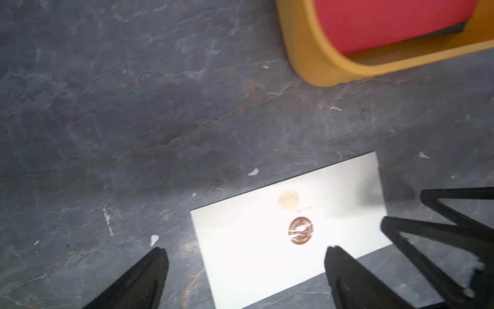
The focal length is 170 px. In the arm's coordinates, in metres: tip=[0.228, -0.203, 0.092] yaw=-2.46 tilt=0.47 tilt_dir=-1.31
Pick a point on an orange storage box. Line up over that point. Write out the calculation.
Orange storage box: pixel (323, 67)
Going straight down, the gripper lands at: (228, 203)
Gap right in the picture ≈ 0.074 m
Gap up in the picture ≈ 0.116 m
Picture right, in the arm's axes = (cos(yaw), sin(yaw)) = (cos(-2.46), sin(-2.46)) = (-0.777, -0.630)
Picture up, in the arm's axes = (-sin(yaw), cos(yaw)) = (0.630, -0.777)
Move = gap right × picture right + gap up × picture up = 0.074 × (-0.777, -0.630) + 0.116 × (0.630, -0.777) = (0.016, -0.137) m
Target = tip + move = (0.228, -0.203) + (0.016, -0.137) = (0.244, -0.340) m
Distance to move = √(0.016² + (-0.137)²) = 0.138 m
Lined up already (within 0.02 m)? 0.138 ≥ 0.02, so no
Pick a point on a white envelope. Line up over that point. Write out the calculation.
White envelope: pixel (256, 263)
Going straight down, the gripper lands at: (228, 203)
Gap right in the picture ≈ 0.030 m
Gap up in the picture ≈ -0.063 m
Picture right, in the arm's axes = (cos(yaw), sin(yaw)) = (cos(-2.46), sin(-2.46)) = (-0.777, -0.630)
Picture up, in the arm's axes = (-sin(yaw), cos(yaw)) = (0.630, -0.777)
Move = gap right × picture right + gap up × picture up = 0.030 × (-0.777, -0.630) + (-0.063) × (0.630, -0.777) = (-0.063, 0.030) m
Target = tip + move = (0.228, -0.203) + (-0.063, 0.030) = (0.165, -0.173) m
Distance to move = √((-0.063)² + 0.030²) = 0.070 m
Lined up already (within 0.02 m)? 0.070 ≥ 0.02, so no
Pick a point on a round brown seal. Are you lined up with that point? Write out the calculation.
Round brown seal: pixel (301, 230)
Going straight down, the gripper lands at: (228, 203)
Gap right in the picture ≈ 0.082 m
Gap up in the picture ≈ -0.033 m
Picture right, in the arm's axes = (cos(yaw), sin(yaw)) = (cos(-2.46), sin(-2.46)) = (-0.777, -0.630)
Picture up, in the arm's axes = (-sin(yaw), cos(yaw)) = (0.630, -0.777)
Move = gap right × picture right + gap up × picture up = 0.082 × (-0.777, -0.630) + (-0.033) × (0.630, -0.777) = (-0.085, -0.026) m
Target = tip + move = (0.228, -0.203) + (-0.085, -0.026) = (0.143, -0.229) m
Distance to move = √((-0.085)² + (-0.026)²) = 0.089 m
Lined up (within 0.02 m)? 0.089 ≥ 0.02, so no
